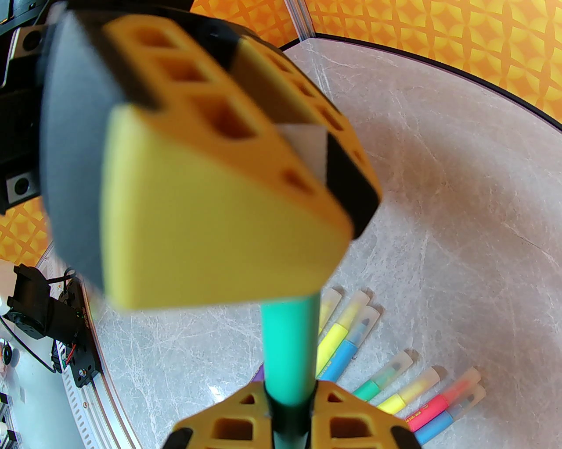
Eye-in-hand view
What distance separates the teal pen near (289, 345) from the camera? 7.0 centimeters
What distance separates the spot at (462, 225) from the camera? 25.8 centimeters
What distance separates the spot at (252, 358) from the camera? 26.4 centimeters
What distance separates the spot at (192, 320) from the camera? 30.5 centimeters
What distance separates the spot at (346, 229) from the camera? 4.5 centimeters
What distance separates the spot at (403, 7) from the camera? 36.9 centimeters
